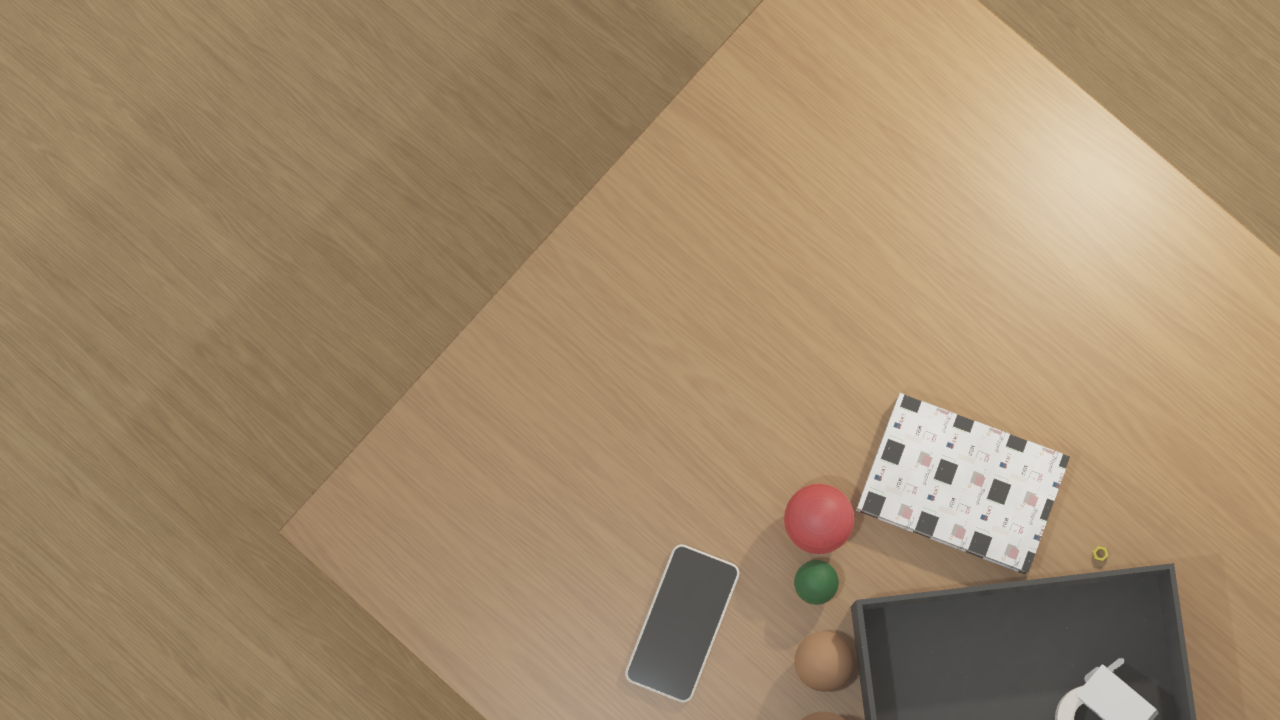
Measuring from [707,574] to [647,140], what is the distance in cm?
43.1

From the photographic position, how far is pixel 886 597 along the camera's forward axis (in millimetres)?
2875

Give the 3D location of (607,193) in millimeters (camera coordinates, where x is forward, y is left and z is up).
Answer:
(3012, 32, 163)

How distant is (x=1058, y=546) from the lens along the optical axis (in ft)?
9.704

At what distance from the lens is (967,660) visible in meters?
2.937

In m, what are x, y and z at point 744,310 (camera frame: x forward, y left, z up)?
(2.993, -0.102, 0.048)

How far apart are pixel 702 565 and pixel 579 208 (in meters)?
0.370

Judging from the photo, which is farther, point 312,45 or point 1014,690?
point 312,45

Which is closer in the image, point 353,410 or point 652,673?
point 652,673

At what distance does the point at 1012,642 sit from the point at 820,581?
197 millimetres

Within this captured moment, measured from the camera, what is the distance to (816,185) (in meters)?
3.013

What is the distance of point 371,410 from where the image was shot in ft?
11.962

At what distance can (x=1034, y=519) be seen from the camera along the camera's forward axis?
115.65 inches

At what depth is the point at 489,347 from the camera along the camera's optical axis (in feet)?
9.801

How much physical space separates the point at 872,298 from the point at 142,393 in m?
1.050

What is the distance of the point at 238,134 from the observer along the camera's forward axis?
3.698 metres

